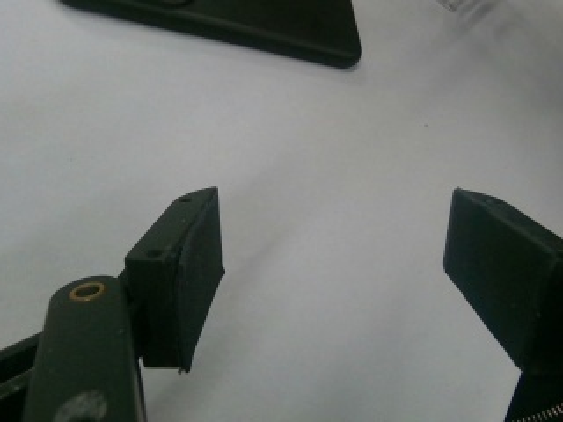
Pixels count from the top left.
Q: Could you check which is nearer to the camera, the spot at column 556, row 305 or the spot at column 180, row 132?
A: The spot at column 556, row 305.
Q: Depth check: which is nearer the camera, the spot at column 99, row 192 or the spot at column 423, row 55?
A: The spot at column 99, row 192.
Q: Find the distance between the spot at column 264, row 387 and the camera.
A: About 142mm.
Q: Tell me how far into the scene the spot at column 312, row 319 sits, measured from the camera.
A: About 159mm.
Q: The spot at column 245, row 310 — depth?
A: About 152mm.
